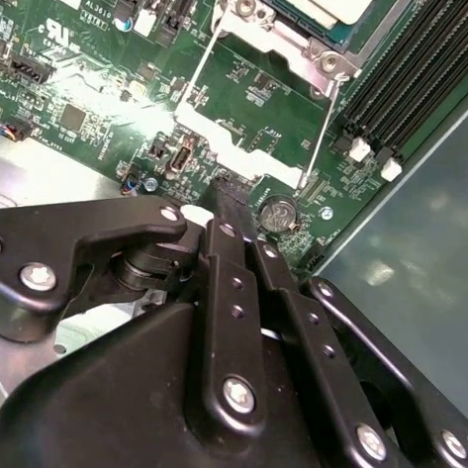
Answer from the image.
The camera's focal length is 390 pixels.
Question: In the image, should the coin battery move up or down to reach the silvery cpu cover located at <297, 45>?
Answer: Up

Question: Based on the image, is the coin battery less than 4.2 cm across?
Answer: Yes

